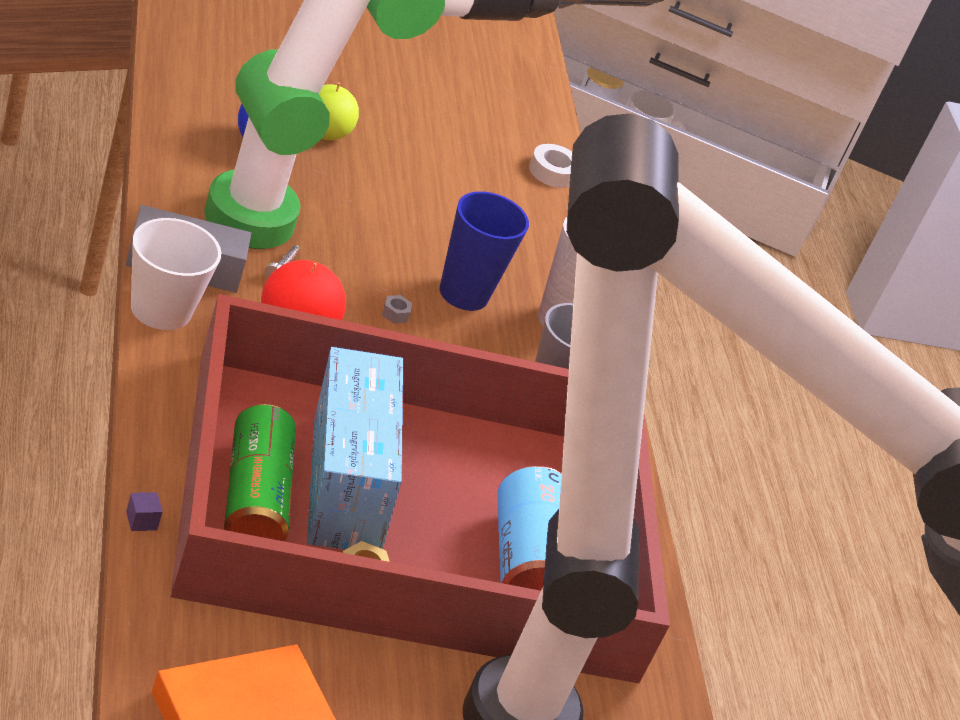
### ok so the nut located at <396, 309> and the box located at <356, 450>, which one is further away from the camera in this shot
The nut.

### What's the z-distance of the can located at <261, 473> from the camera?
Approximately 1.70 m.

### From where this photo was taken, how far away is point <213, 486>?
Approximately 1.75 m.

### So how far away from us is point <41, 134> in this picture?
Approximately 3.44 m.

